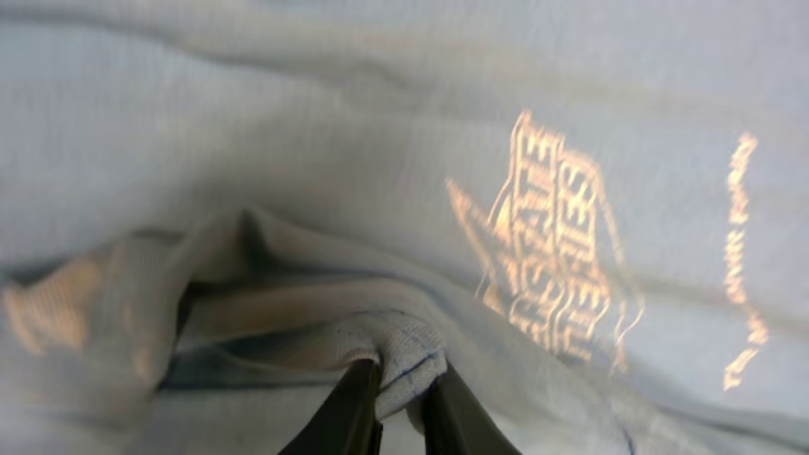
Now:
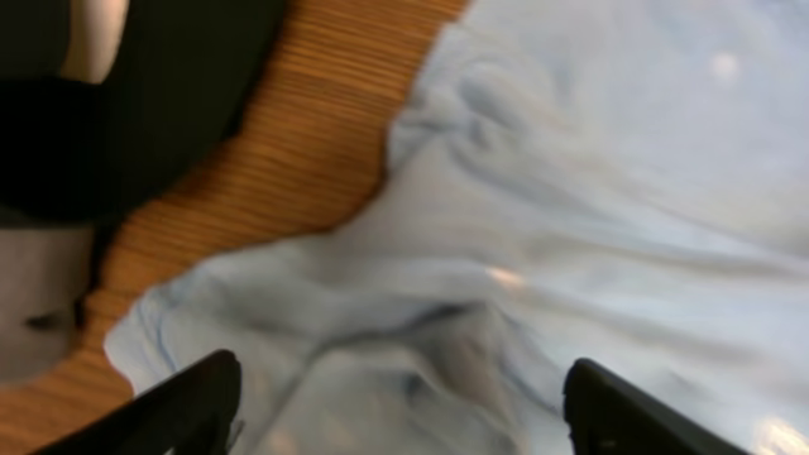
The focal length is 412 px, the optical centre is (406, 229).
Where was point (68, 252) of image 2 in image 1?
out of view
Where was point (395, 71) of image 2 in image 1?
out of view
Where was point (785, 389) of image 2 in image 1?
[559, 108]
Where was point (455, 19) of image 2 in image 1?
out of view
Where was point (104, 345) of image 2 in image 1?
out of view
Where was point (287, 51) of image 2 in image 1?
out of view
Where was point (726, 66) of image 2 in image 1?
out of view
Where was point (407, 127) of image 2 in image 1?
out of view
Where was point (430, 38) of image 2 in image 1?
out of view
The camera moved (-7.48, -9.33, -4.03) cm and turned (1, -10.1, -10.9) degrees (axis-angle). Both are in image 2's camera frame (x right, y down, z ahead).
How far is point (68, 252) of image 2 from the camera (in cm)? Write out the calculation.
Same point in image 1: out of view, so can't triangulate
Depth ≈ 15.0 cm
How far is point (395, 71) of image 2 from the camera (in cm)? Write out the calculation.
Same point in image 1: out of view, so can't triangulate
Depth ≈ 17.1 cm
